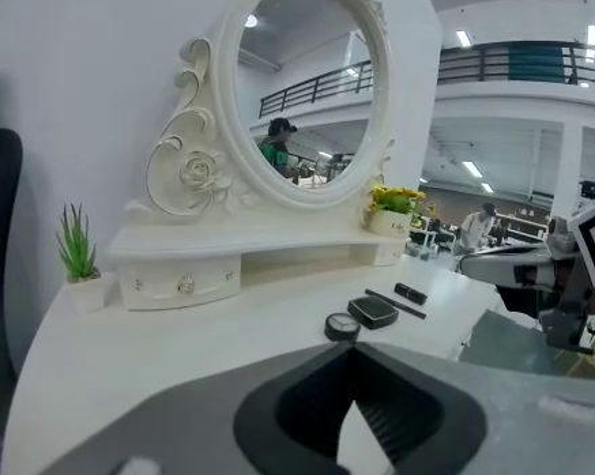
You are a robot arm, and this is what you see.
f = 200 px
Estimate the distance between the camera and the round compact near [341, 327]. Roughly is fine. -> 25 cm
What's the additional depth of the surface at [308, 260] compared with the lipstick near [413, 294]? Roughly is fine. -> 17 cm
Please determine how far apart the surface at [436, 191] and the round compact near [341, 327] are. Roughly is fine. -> 526 cm
